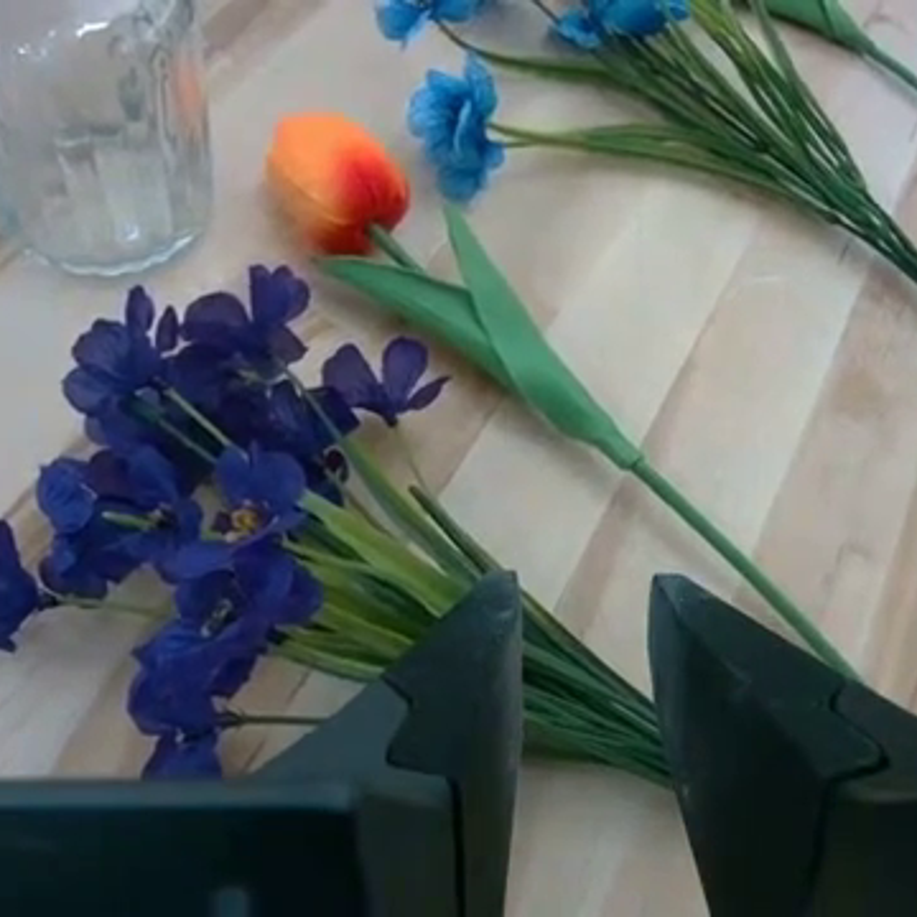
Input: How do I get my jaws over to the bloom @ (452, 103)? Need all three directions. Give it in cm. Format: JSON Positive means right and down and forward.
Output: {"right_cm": -3.1, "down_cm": -7.5, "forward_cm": 19.0}
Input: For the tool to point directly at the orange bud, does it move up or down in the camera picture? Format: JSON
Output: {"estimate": "up"}
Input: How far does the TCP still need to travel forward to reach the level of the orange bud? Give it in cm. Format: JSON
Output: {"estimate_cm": 15.0}
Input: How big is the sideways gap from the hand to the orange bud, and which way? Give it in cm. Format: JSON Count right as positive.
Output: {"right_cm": -6.0}
